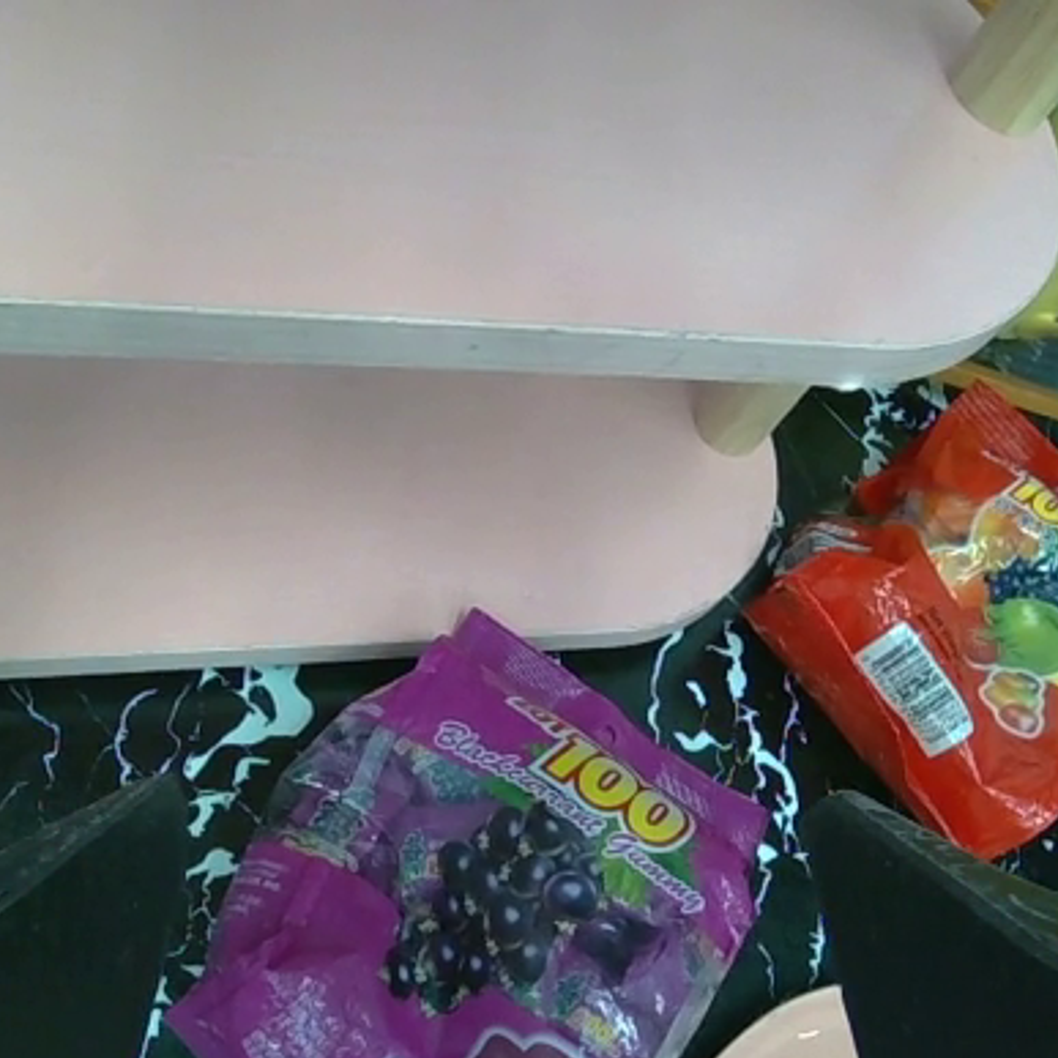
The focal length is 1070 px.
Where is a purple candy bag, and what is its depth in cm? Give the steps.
Location: (487, 914)
Endpoints: (254, 836), (677, 1053)
Apparent size = √((677 - 254)² + (1053 - 836)²) = 475 px
Physical size ≈ 13.6 cm
Depth = focal length · physical size / apparent size = 1070 · 13.6 / 475 = 30.6 cm
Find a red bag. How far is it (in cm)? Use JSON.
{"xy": [960, 630], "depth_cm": 41.7}
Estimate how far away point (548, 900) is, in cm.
29.7
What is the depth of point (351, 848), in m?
0.32
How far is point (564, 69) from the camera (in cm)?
25.0
